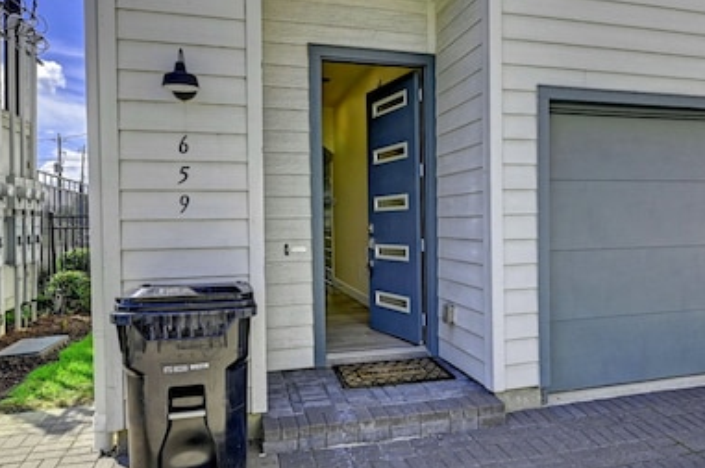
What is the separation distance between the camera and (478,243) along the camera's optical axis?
3759 mm

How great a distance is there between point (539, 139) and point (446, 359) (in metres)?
1.82

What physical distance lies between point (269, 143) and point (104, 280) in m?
1.56

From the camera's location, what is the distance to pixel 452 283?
4.16 meters

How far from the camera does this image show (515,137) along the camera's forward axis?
3.67m

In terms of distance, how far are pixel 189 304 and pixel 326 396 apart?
52.3 inches

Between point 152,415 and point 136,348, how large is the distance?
0.33 metres

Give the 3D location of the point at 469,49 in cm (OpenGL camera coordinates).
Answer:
(83, 131, -384)

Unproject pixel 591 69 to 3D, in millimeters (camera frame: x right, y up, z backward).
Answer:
(1705, 1172, -3803)

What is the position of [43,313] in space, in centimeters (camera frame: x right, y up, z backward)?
(-386, -100, -707)

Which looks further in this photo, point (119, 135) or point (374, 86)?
point (374, 86)

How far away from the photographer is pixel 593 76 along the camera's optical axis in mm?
3810

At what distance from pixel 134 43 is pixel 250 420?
7.59 ft

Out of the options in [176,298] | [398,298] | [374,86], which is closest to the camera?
[176,298]

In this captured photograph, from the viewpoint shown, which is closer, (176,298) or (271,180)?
(176,298)

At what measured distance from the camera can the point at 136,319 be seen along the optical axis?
2643mm

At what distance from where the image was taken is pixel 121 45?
319cm

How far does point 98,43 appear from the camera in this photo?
3142 mm

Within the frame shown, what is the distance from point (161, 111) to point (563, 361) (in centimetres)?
322

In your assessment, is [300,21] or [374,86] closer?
[300,21]

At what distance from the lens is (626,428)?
3400mm

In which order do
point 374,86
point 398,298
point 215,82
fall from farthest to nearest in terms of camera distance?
1. point 374,86
2. point 398,298
3. point 215,82

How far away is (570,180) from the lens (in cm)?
396
